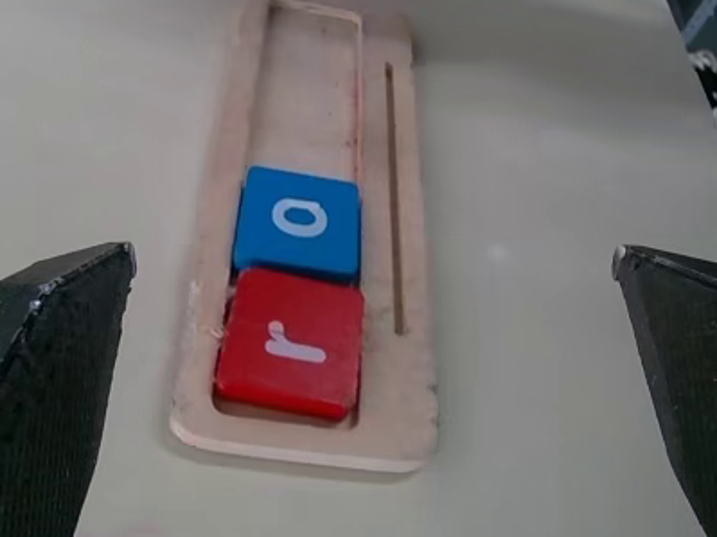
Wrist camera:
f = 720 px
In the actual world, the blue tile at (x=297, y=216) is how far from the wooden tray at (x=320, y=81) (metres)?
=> 0.063 m
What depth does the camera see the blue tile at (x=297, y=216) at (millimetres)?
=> 180 mm
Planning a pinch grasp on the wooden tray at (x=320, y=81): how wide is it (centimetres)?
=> 5.9 cm
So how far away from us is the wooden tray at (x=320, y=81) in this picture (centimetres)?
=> 22.6 cm
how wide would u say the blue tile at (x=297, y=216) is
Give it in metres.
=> 0.031 m
